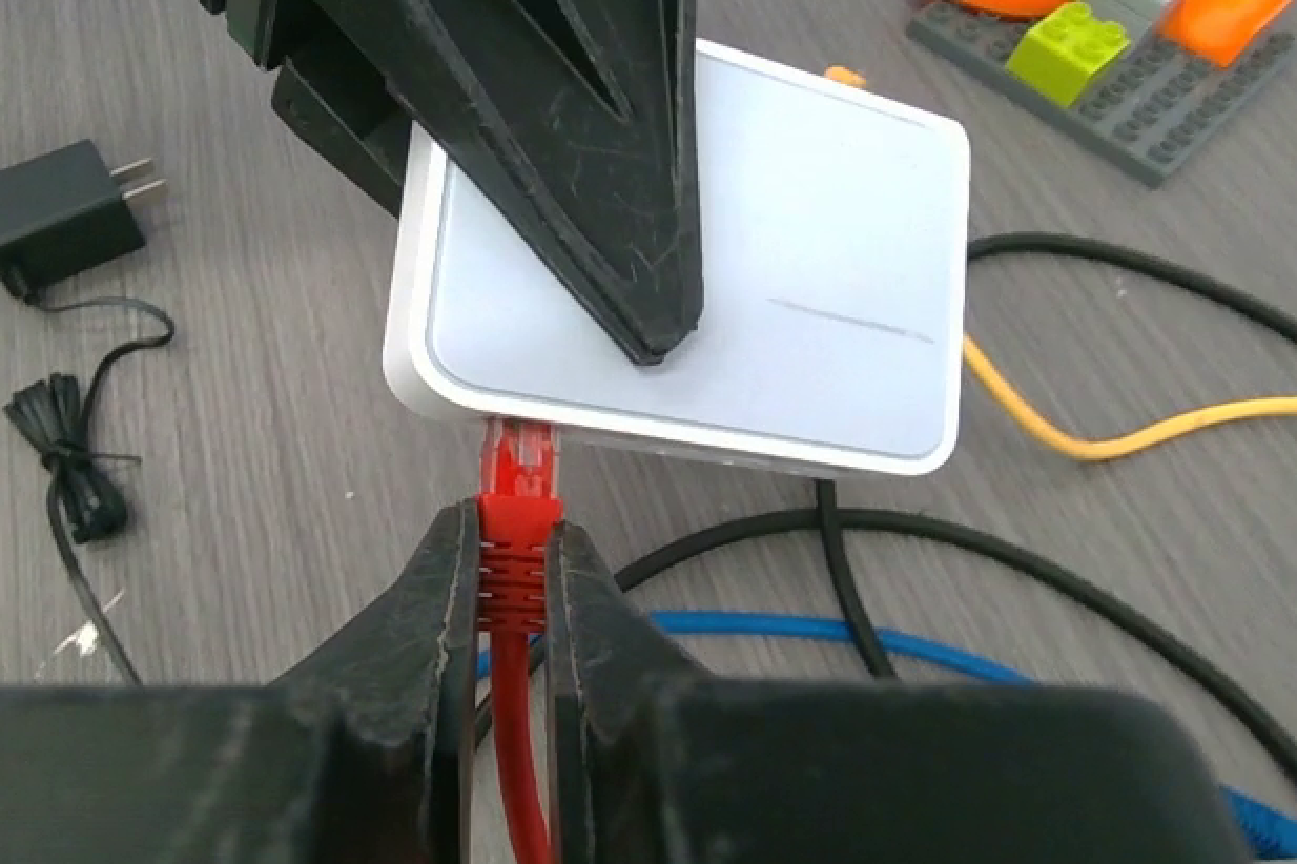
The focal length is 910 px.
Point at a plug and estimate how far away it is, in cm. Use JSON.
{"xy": [49, 211], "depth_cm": 30.0}
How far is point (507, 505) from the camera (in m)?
0.141
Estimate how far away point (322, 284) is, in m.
0.322
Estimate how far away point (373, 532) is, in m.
0.276
